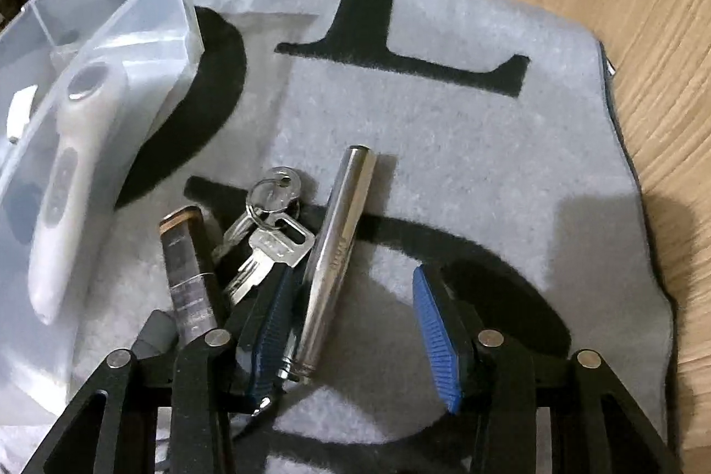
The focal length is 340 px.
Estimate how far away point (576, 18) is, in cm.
24.0
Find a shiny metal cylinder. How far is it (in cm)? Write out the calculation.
Position in the image: (337, 250)
Endpoints: (309, 257), (347, 267)
Size in pixels = √((347 − 309)² + (267 − 257)²) = 39 px
Actual size ≈ 1.5 cm
Distance from the camera = focal length × actual size ÷ size in pixels = 340 × 1.5 ÷ 39 = 13.1 cm
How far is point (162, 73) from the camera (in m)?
0.193
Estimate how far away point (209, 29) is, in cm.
21.9
